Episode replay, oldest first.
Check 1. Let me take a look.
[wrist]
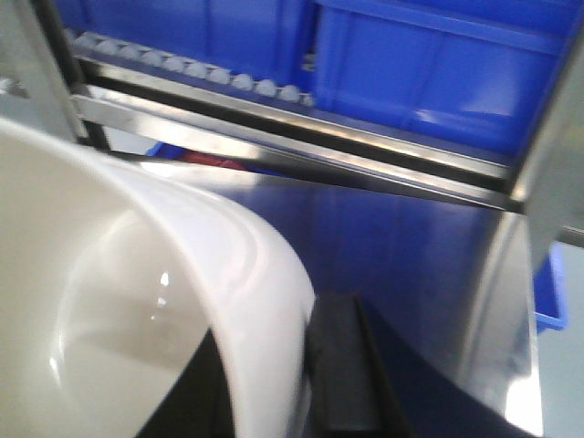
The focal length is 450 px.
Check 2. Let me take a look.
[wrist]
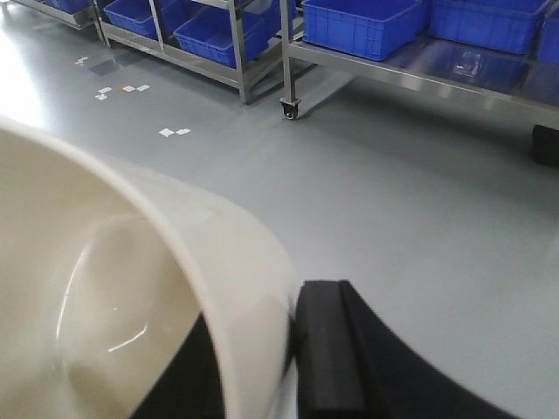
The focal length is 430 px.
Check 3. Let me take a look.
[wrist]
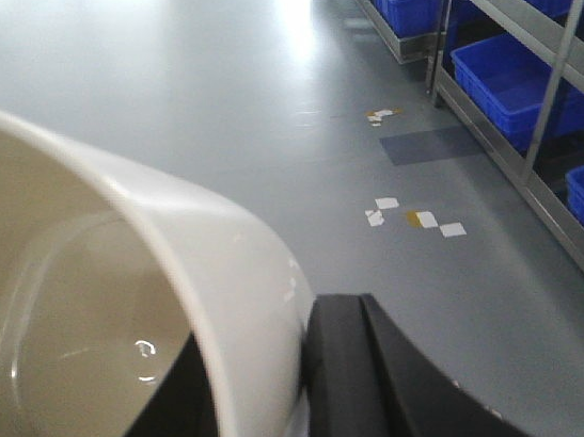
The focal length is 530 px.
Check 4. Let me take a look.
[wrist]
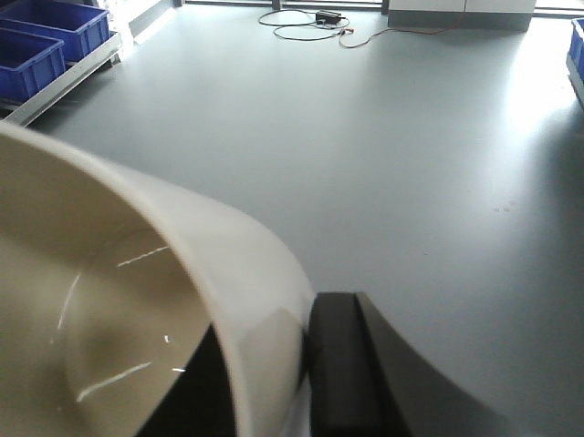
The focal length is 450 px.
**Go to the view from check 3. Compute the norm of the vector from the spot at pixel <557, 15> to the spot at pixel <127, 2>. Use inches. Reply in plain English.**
Taking depth into account, the spot at pixel <557, 15> and the spot at pixel <127, 2> are 91.3 in apart.

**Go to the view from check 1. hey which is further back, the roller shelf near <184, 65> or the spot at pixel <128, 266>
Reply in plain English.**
Between the roller shelf near <184, 65> and the spot at pixel <128, 266>, the more distant from the lens is the roller shelf near <184, 65>.

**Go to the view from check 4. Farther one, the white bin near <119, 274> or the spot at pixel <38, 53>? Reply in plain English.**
Between the spot at pixel <38, 53> and the white bin near <119, 274>, the one that lies farther from the camera is the spot at pixel <38, 53>.

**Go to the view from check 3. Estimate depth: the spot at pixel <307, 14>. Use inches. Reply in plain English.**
The spot at pixel <307, 14> lies at roughly 105.2 in from the camera.

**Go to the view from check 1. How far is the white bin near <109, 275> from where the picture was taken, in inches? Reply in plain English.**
From where the picture was taken, the white bin near <109, 275> is about 6.6 in away.

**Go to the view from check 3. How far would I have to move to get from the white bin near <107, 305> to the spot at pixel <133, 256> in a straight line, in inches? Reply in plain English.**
The distance from the white bin near <107, 305> to the spot at pixel <133, 256> is 0.8 in.

